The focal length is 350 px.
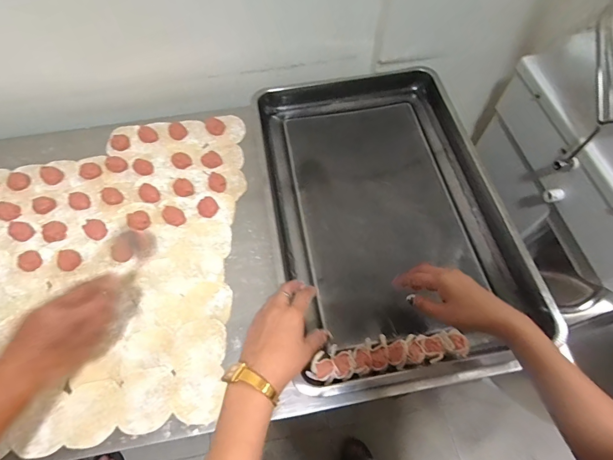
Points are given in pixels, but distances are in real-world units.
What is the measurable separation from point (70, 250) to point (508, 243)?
0.727 meters

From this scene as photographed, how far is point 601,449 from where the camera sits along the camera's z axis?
1.071ft

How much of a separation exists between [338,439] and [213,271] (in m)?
0.876

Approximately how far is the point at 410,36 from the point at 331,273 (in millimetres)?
533

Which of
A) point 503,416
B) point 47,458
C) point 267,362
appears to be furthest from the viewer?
point 503,416

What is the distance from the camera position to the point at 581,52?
559 millimetres

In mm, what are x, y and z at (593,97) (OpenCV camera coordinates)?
(452, -208, 549)

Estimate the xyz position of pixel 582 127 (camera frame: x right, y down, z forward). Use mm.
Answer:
(460, -171, 581)

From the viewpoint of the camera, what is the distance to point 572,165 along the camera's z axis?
2.014ft

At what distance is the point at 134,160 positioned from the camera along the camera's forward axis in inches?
26.36

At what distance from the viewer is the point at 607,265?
587 millimetres

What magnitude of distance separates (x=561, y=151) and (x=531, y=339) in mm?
435

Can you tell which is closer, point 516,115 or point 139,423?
point 139,423

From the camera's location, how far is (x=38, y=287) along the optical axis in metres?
0.563

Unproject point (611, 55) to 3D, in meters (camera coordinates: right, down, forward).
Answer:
(0.440, -0.251, 0.502)

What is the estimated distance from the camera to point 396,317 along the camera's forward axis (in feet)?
1.791

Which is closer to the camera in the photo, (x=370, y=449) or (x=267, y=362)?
(x=267, y=362)

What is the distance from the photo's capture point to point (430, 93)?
723 mm

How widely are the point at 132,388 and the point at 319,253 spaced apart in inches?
13.40

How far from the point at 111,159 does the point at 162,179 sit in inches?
4.62

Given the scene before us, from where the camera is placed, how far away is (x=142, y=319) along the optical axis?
540mm

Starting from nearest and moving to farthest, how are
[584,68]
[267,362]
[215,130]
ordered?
1. [267,362]
2. [584,68]
3. [215,130]
